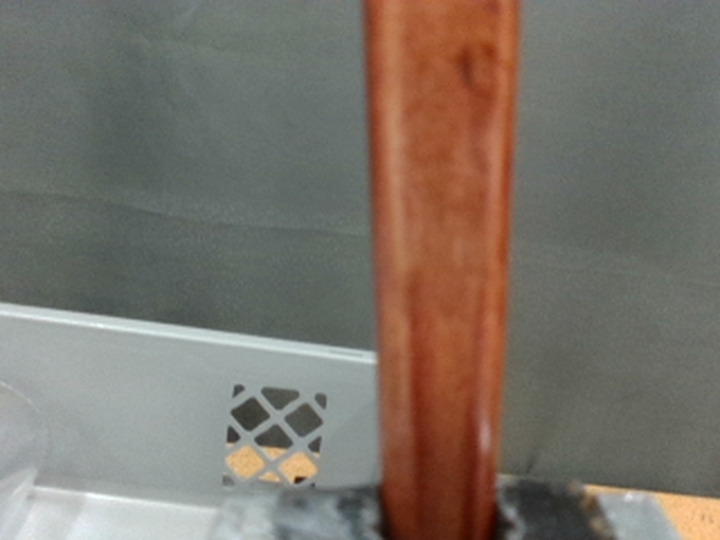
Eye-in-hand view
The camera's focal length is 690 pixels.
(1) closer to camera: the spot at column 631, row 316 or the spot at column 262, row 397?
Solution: the spot at column 262, row 397
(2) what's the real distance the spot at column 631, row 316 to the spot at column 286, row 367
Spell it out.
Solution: three hundred twenty-five millimetres
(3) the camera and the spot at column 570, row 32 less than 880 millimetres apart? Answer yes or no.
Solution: yes
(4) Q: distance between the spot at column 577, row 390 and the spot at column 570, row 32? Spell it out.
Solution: three hundred five millimetres
